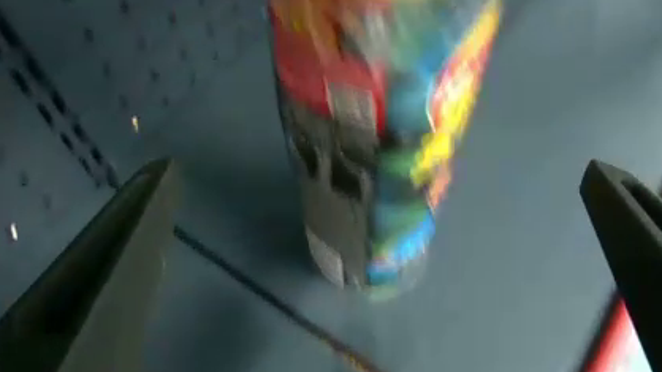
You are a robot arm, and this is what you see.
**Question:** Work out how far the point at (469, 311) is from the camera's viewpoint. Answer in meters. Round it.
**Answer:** about 0.28m

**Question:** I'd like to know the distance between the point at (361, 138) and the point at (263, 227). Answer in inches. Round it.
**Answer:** about 6in

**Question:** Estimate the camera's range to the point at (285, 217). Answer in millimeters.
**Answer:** about 314mm

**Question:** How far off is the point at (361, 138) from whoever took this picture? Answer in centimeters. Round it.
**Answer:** about 17cm

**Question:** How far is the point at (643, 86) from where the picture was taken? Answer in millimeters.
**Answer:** about 362mm

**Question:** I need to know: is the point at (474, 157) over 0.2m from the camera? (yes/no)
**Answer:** yes

